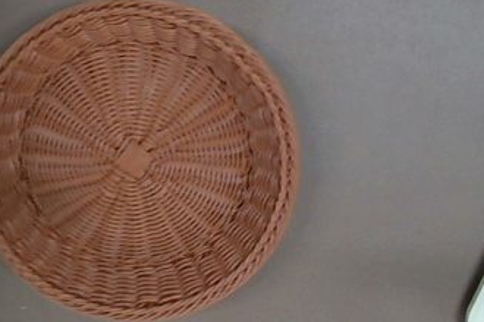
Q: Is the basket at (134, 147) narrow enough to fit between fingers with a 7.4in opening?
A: no
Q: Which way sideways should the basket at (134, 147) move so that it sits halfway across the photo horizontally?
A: right
